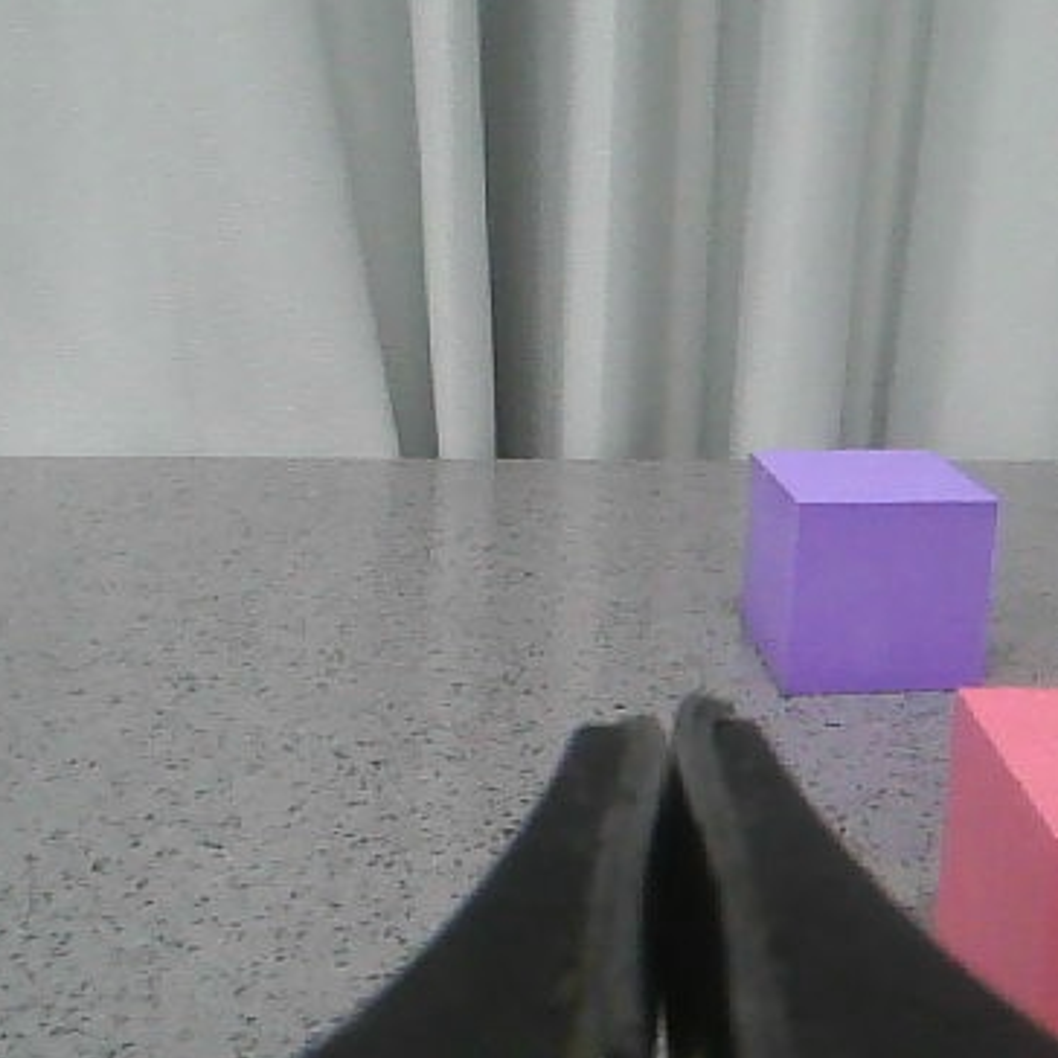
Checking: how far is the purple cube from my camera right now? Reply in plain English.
Roughly 41.2 cm.

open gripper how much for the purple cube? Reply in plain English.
About 7.9 cm across.

